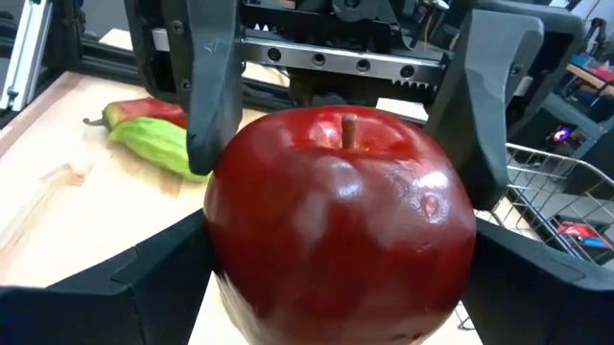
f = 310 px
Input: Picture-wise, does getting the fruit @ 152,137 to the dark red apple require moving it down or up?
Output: down
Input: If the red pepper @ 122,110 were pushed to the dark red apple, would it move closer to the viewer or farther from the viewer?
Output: closer
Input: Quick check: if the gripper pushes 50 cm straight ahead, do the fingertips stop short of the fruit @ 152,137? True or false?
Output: false
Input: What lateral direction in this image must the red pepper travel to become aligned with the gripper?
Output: right
